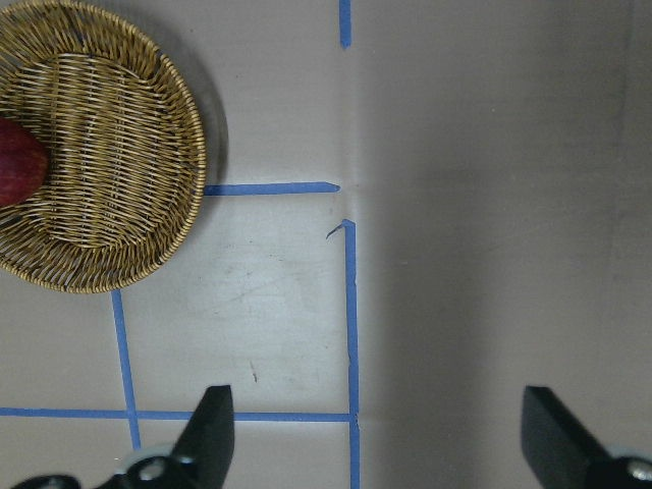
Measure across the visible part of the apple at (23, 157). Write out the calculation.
Physical span ≈ 6.2 cm
Endpoints: (23, 127), (23, 200)
Apparent span = 200 − 127 = 73 px
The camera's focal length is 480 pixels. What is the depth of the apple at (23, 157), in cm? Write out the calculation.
Depth = focal length × physical span / apparent span = 480 × 6.2 / 73 = 40.8 cm
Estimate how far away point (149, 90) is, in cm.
42.3
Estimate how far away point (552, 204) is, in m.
0.420
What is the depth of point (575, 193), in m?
0.416
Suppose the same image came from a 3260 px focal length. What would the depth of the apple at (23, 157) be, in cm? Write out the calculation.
Depth = focal length × physical span / apparent span = 3260 × 6.2 / 73 = 276.9 cm
